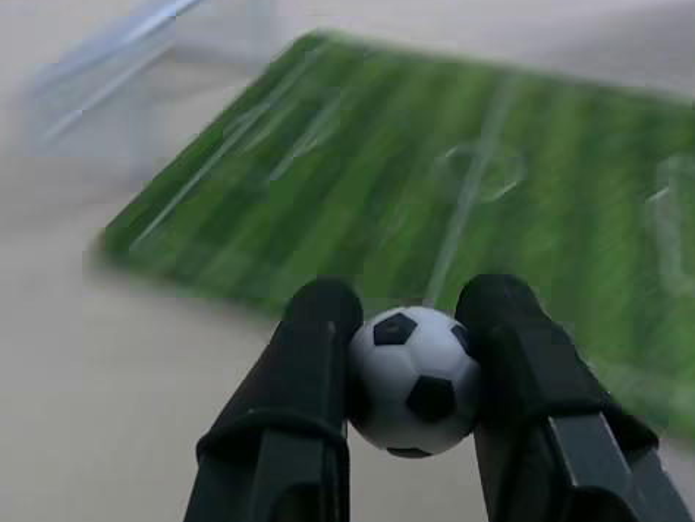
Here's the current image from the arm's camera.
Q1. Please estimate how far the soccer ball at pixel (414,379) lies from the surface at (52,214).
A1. 19.6 centimeters

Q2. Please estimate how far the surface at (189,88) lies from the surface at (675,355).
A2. 24.5 centimeters

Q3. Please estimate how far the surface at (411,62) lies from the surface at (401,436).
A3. 26.9 centimeters

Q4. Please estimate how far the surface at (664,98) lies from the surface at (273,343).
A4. 27.7 centimeters

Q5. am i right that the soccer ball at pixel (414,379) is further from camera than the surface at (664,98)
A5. no

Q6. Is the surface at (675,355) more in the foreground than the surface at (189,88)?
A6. yes

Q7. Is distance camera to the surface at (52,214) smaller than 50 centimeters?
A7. yes

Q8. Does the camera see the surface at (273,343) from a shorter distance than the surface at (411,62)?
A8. yes

